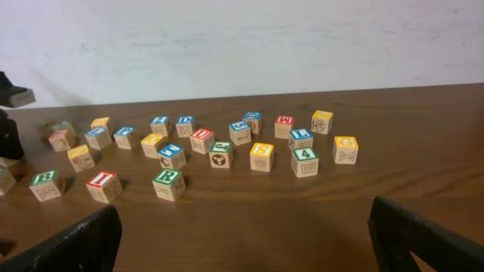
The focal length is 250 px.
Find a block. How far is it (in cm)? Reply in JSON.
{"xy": [169, 182], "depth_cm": 31.9}
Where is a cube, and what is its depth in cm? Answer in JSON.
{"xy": [262, 149], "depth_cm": 36.2}
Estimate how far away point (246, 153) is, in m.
0.412
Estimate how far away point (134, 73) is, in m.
0.606
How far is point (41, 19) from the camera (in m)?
0.549
